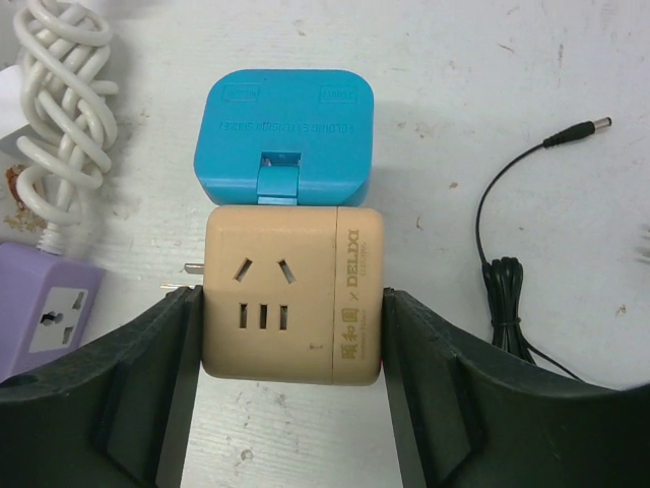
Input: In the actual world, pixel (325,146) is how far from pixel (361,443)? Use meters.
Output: 0.158 meters.
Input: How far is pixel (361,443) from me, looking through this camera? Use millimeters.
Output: 231 millimeters.
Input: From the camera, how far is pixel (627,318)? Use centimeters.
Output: 23.4 centimeters.
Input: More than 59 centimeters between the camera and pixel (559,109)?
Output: No.
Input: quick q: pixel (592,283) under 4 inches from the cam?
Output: No.
